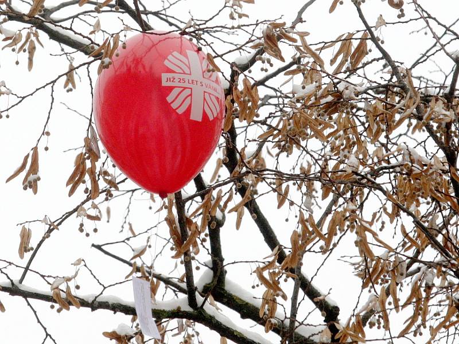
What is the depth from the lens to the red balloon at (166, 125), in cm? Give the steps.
Opposite edges: (162, 33), (162, 198)
Physical span across the view ≈ 33.3 cm
Span in pixels = 198 − 33 = 165 px
Focal length ≈ 2890 px
Distance from the camera = focal length × physical span / span in pixels = 2890 × 33.3 / 165 = 583.3 cm
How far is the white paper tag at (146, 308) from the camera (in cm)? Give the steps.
Opposite edges: (138, 277), (151, 338)
Physical span across the view ≈ 13.0 cm
Span in pixels = √((151 − 138)² + (338 − 277)²) = 62 px
Distance from the camera = focal length × physical span / span in pixels = 2890 × 13.0 / 62 = 606.0 cm
